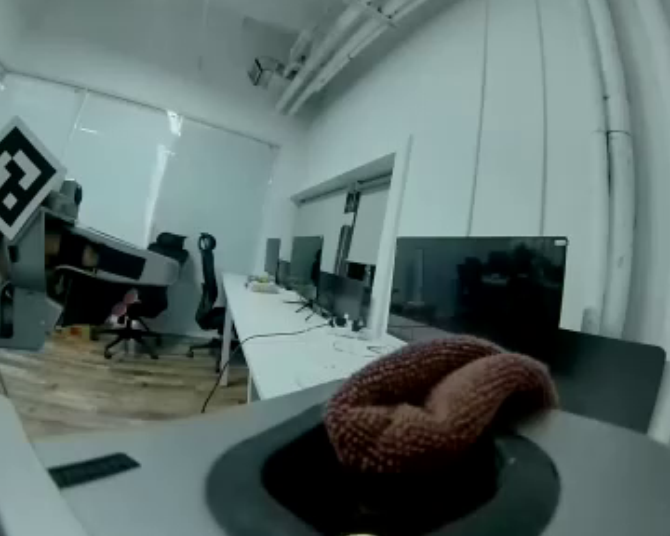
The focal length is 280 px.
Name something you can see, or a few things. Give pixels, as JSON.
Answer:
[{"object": "cloth", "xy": [432, 408]}]

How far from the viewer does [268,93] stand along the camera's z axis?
10.388ft

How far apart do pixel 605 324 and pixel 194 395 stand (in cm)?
227.9

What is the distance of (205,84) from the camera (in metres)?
2.876

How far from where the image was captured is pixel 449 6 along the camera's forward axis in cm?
124.8

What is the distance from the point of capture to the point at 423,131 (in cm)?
133.7

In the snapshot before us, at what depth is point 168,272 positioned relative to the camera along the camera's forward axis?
0.252 m

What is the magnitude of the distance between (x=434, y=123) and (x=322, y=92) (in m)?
2.491

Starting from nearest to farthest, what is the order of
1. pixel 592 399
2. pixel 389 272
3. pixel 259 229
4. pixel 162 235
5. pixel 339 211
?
1. pixel 592 399
2. pixel 389 272
3. pixel 339 211
4. pixel 162 235
5. pixel 259 229

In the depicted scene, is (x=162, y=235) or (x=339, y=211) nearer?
(x=339, y=211)

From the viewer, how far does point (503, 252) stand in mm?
601

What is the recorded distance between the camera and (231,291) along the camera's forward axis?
6.728ft

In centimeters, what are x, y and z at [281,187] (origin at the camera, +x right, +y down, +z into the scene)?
(-66.8, -97.5, 339.7)

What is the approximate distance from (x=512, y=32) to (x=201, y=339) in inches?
144.58

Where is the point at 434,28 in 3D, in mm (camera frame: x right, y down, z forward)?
(571, -1543, 1356)

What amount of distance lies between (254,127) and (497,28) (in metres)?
2.908

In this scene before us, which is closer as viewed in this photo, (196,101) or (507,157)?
(507,157)

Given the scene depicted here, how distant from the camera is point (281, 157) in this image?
3.348 m
